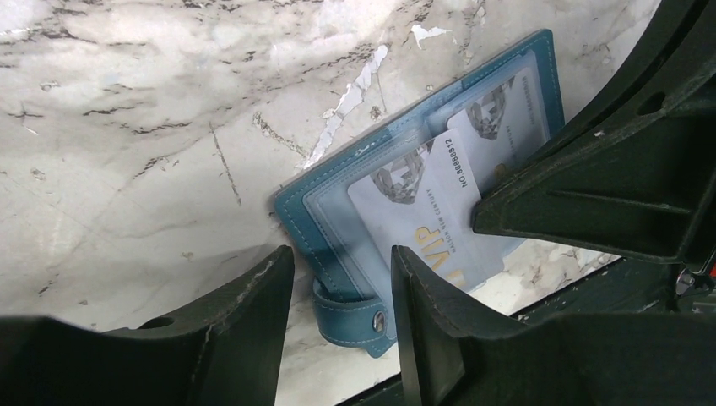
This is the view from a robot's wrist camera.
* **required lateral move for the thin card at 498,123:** right
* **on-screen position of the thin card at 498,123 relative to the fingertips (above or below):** above
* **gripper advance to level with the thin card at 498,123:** 6 centimeters
